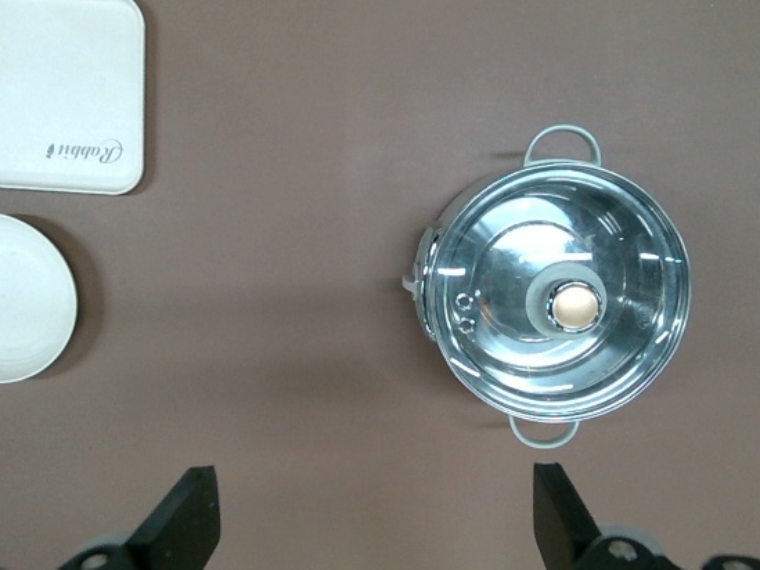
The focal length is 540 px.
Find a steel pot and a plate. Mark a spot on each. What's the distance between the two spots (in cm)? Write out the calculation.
Steel pot: pixel (548, 282), depth ≈ 45.3 cm
Plate: pixel (18, 280), depth ≈ 62.0 cm
Offset across the image ≈ 57.6 cm
Depth offset = 62.0 − 45.3 = 16.7 cm
Straight-line distance = √(offset across the image² + depth offset²) = √(57.6² + 16.7²) = 60.0 cm
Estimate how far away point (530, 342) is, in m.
0.563
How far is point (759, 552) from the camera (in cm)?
65.7
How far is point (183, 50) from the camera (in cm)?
59.4
